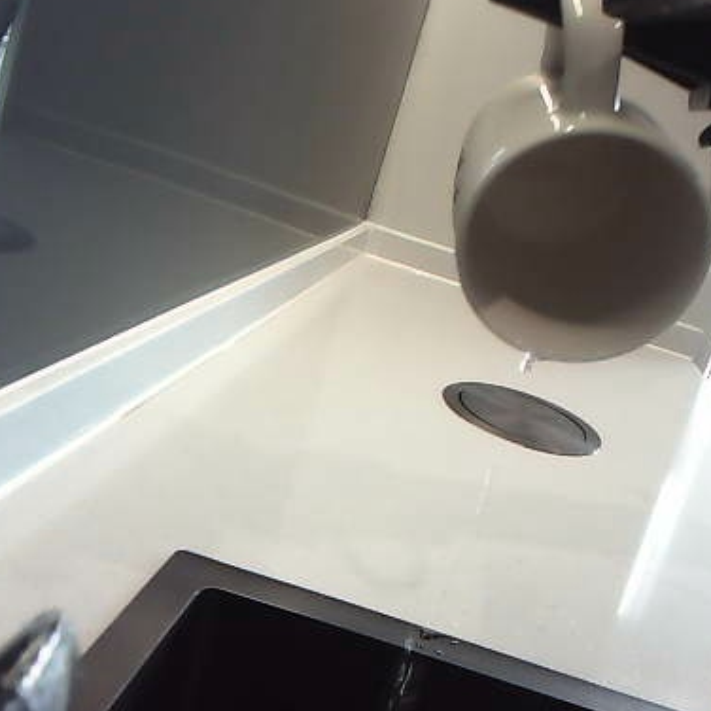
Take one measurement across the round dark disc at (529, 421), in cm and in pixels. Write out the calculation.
Actual size ≈ 16.5 cm
Endpoints: (443, 390), (599, 447)
Apparent size = √((599 - 443)² + (447 - 390)²) = 166 px
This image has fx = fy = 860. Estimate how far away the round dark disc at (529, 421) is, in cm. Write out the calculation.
Distance from the camera = focal length · actual size / apparent size = 860 · 16.5 / 166 = 85.5 cm
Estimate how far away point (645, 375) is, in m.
1.187
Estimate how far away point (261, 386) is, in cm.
74.2
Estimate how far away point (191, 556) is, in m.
0.459
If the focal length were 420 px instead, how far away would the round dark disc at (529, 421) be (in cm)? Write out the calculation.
Distance from the camera = focal length · actual size / apparent size = 420 · 16.5 / 166 = 41.7 cm
